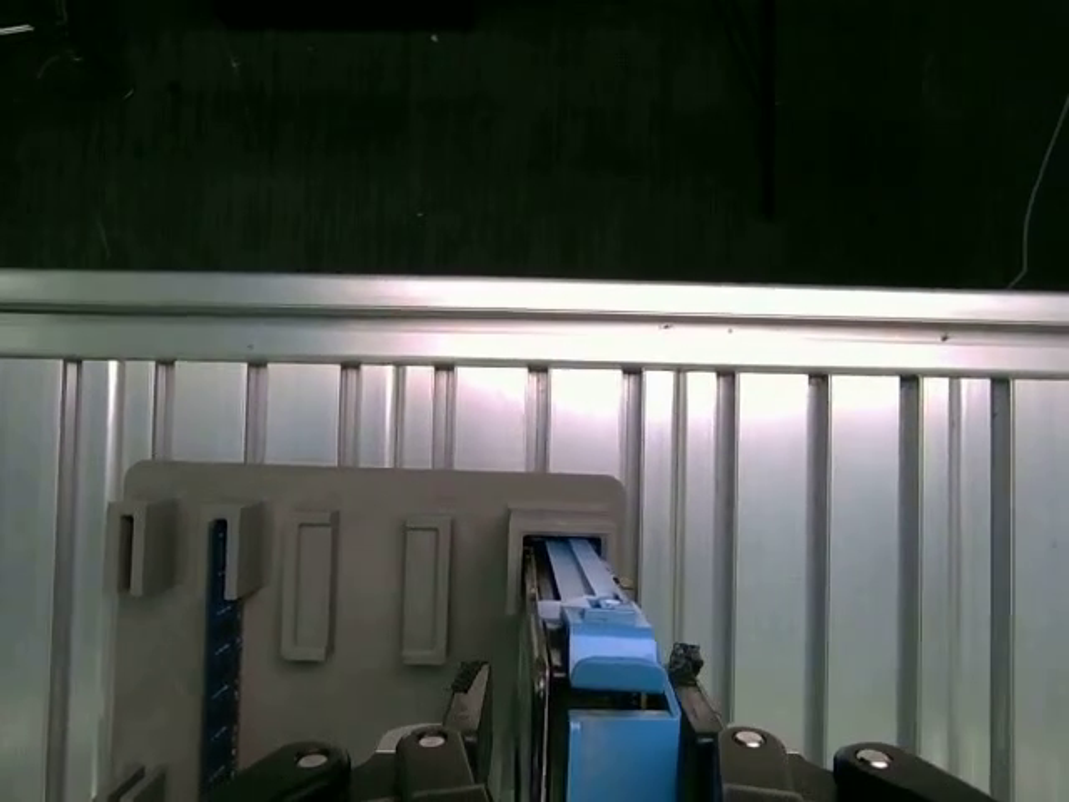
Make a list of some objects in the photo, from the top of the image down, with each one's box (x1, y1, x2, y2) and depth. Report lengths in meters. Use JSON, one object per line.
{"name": "gray plastic board", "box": [105, 461, 625, 802], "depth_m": 0.264}
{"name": "dark blue strip", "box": [200, 521, 242, 797], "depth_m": 0.248}

